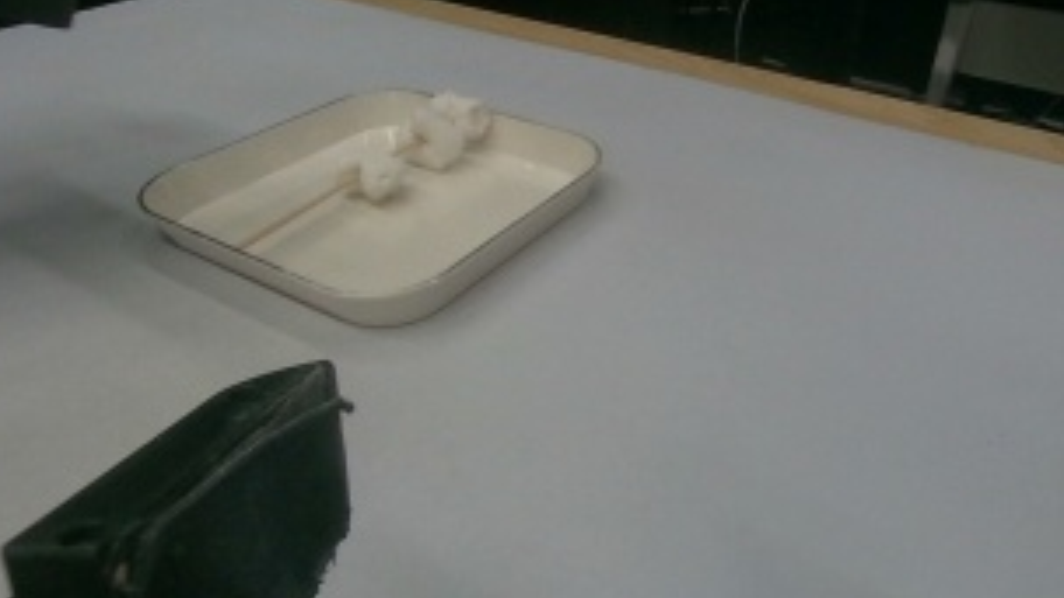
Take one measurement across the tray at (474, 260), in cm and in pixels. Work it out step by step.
Actual size ≈ 15.8 cm
Edge pixels: (226, 267), (577, 135)
Size in the image = √((577 - 226)² + (267 - 135)²) = 375 px
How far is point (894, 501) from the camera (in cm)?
21.3
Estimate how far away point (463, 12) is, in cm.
61.7
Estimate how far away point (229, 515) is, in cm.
6.4
